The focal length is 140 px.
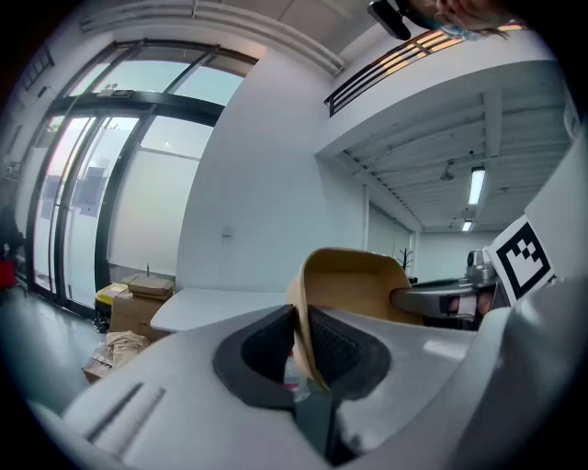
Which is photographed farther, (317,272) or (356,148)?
(356,148)

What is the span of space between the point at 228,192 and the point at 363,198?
1.99 m

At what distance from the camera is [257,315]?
8.6cm

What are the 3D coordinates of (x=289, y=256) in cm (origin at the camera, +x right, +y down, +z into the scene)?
(-6.4, 19.4, 137.1)

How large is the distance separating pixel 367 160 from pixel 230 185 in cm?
190.4

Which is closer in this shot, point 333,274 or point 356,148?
point 333,274

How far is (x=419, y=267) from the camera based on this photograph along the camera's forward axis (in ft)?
12.69

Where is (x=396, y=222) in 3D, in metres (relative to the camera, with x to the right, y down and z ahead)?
(2.696, -0.398, 3.249)

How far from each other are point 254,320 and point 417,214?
4.72m

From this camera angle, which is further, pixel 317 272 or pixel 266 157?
pixel 266 157

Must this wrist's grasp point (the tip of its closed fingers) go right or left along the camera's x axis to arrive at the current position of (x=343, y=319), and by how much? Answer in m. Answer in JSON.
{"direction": "right", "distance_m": 0.022}

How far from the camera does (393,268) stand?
0.16 m

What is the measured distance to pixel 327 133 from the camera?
1384 mm

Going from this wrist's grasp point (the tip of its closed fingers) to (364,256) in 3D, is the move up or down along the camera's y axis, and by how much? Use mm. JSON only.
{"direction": "up", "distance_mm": 31}

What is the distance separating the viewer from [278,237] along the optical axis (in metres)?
1.31

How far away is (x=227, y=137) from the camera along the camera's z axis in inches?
40.65

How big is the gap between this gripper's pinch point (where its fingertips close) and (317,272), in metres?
0.04

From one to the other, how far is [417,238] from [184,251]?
5913mm

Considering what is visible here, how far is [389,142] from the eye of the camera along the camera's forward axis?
4.414ft

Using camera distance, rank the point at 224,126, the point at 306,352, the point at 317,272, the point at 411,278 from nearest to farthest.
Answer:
the point at 306,352 < the point at 317,272 < the point at 224,126 < the point at 411,278

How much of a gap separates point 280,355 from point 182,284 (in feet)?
3.91

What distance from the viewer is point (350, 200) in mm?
1914

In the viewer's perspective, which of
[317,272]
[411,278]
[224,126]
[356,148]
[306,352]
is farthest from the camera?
[411,278]

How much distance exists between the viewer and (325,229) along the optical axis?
5.355 ft

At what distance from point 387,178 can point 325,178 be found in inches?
52.98

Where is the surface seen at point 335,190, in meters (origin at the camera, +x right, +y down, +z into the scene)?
(0.523, -0.623, 1.745)

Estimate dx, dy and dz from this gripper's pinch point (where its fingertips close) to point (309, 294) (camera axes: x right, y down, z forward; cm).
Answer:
(0.5, 0.6, 2.7)
